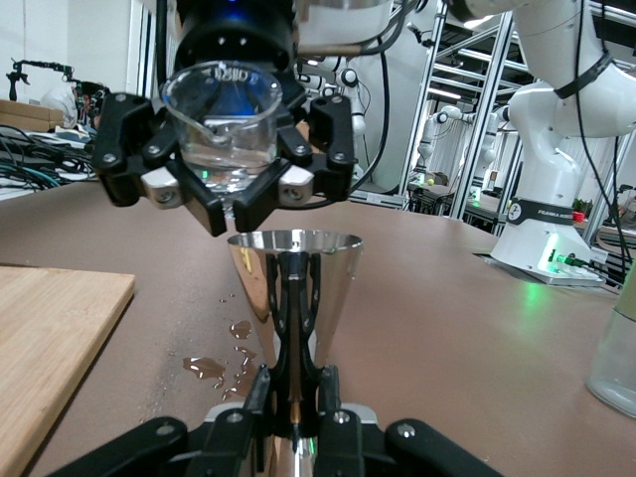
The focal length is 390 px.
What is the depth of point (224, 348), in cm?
32.4
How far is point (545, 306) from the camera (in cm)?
61.0
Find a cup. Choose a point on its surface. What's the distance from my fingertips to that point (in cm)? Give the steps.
Where the fingertips would meet: pixel (297, 388), depth ≈ 16.4 cm
Cup: pixel (222, 103), depth ≈ 18.6 cm
Forward = object depth - fingertip depth = 18.6 - 16.4 = 2.2 cm
Right of the fingertips ≈ -3.8 cm
Down from the fingertips ≈ -13.0 cm
Straight-line distance = sqrt(forward^2 + right^2 + down^2) = sqrt(2.2^2 + (-3.8)^2 + (-13.0)^2) = 13.7 cm
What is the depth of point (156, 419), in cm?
11.1
